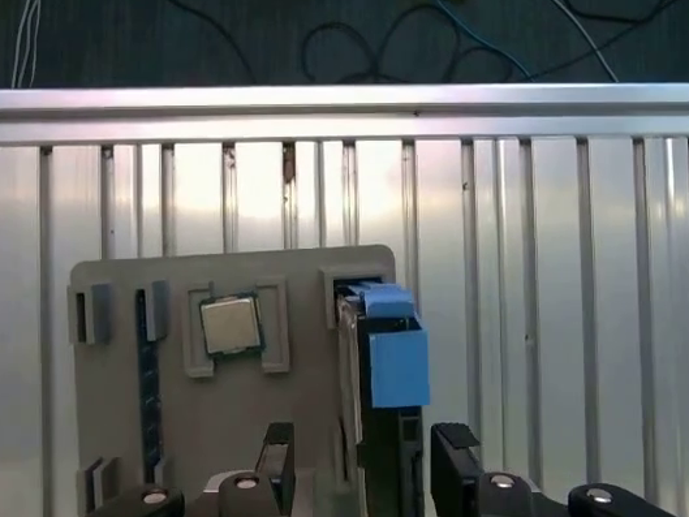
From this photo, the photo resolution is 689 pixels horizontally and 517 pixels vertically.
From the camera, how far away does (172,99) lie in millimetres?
335

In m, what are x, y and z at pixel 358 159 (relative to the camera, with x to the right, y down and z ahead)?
(0.009, -0.066, 0.343)

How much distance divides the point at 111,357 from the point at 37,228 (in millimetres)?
98

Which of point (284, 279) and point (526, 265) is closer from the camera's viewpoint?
point (284, 279)

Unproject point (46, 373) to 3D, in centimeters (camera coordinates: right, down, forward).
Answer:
(-19.4, 7.5, 33.0)

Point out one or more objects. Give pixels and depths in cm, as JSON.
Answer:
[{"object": "square processor chip", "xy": [231, 326], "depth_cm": 31.6}, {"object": "disk", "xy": [388, 375], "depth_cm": 18.2}]

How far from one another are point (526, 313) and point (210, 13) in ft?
3.625

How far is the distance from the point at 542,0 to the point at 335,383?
1.229 metres

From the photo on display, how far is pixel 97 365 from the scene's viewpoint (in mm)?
324

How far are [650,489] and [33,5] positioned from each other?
1.428 m

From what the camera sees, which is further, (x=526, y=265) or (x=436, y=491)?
(x=526, y=265)

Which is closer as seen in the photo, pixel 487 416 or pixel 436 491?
pixel 436 491

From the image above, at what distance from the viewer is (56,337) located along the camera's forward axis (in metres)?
0.330

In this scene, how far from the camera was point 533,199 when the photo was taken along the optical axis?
35.2cm

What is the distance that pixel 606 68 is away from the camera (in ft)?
4.051

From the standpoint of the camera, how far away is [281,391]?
32.9 cm

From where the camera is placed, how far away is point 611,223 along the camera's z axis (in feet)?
1.159

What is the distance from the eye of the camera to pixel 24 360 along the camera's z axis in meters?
0.328
